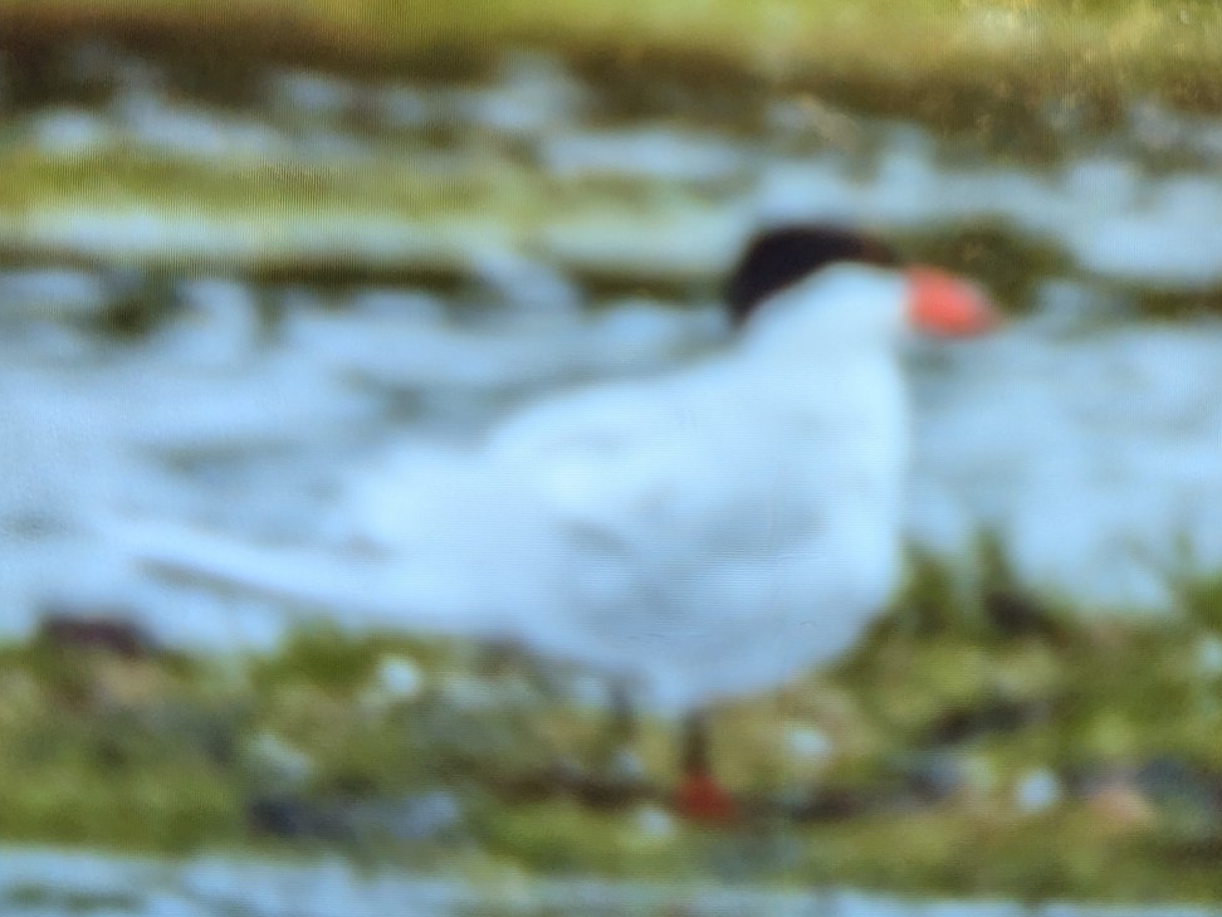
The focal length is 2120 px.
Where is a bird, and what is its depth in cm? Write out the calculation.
Pixel: (650, 503)
Edge pixels: (137, 564), (995, 322)
Size in pixels = √((995 - 137)² + (564 - 322)²) = 891 px
True size ≈ 34.7 cm
Depth = focal length × true size / size in pixels = 2120 × 34.7 / 891 = 82.6 cm
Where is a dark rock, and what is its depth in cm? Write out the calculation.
Pixel: (97, 634)
Edge pixels: (38, 625), (156, 644)
Size in pixels = √((156 - 38)² + (644 - 625)²) = 120 px
True size ≈ 4.8 cm
Depth = focal length × true size / size in pixels = 2120 × 4.8 / 120 = 84.8 cm
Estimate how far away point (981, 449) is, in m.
0.830
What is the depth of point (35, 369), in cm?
83.5
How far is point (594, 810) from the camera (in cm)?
85.9
